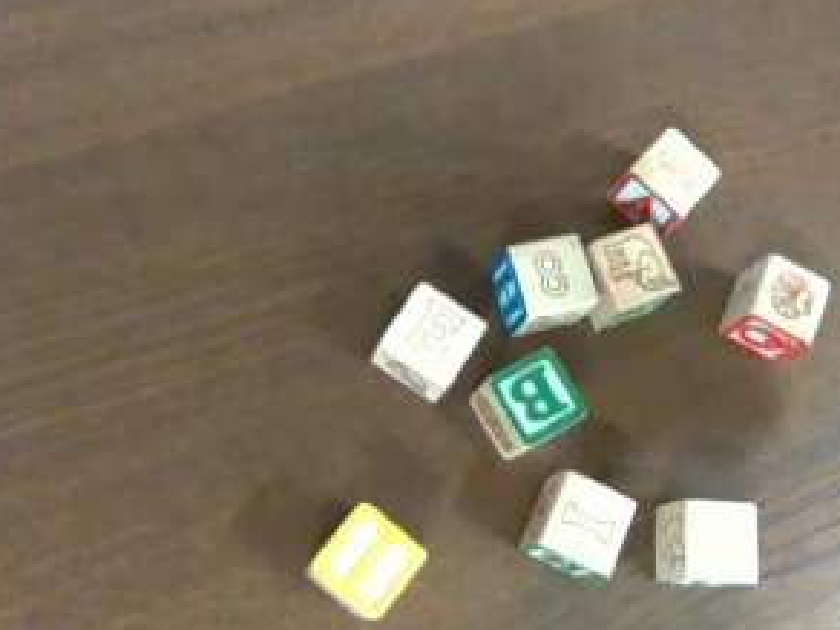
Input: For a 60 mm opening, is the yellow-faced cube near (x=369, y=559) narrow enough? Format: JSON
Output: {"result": true}
